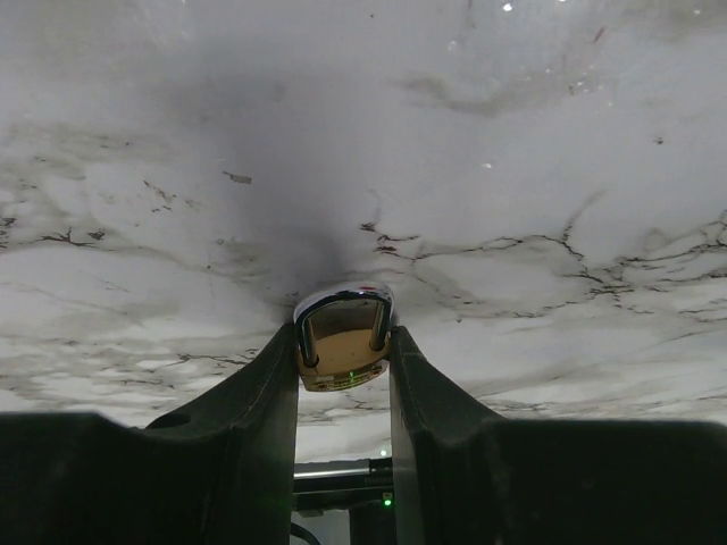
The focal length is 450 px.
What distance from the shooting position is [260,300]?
134mm

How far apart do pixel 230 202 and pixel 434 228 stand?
0.050 m

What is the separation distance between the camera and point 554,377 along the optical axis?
0.199 metres

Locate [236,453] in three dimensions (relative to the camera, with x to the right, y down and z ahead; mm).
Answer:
(-18, 25, 62)

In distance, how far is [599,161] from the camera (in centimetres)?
9.9

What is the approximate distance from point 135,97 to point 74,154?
21mm

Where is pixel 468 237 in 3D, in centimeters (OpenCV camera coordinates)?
(2.7, -1.1, 11.7)

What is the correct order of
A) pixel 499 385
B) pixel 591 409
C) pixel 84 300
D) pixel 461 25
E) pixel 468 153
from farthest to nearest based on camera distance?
pixel 591 409 → pixel 499 385 → pixel 84 300 → pixel 468 153 → pixel 461 25

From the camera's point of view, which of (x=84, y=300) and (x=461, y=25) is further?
(x=84, y=300)

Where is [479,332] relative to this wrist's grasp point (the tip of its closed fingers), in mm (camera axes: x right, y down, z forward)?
(47, 1, 10)

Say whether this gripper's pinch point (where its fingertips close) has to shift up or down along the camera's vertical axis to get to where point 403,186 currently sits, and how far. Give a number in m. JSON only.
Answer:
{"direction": "up", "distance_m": 0.040}

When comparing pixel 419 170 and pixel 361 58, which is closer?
pixel 361 58

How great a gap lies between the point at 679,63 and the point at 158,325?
0.491 feet

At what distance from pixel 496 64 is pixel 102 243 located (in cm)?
9.9

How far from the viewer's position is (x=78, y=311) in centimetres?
13.3

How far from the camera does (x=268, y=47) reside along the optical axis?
7.4cm

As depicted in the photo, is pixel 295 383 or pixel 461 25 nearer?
pixel 461 25

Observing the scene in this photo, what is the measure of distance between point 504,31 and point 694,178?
0.215 ft

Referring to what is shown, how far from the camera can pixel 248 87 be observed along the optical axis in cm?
8.0

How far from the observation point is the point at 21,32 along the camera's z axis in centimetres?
7.0

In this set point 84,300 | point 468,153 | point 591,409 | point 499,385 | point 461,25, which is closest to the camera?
point 461,25

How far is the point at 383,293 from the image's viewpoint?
0.441 ft

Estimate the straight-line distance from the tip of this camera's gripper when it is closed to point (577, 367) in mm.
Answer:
109

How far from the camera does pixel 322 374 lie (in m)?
0.149

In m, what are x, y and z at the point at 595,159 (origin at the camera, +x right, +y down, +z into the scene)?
(0.051, -0.026, 0.098)

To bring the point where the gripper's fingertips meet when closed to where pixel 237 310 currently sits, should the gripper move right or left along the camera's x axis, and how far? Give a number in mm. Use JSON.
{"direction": "left", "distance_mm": 34}

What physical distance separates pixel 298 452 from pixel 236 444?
0.174 ft
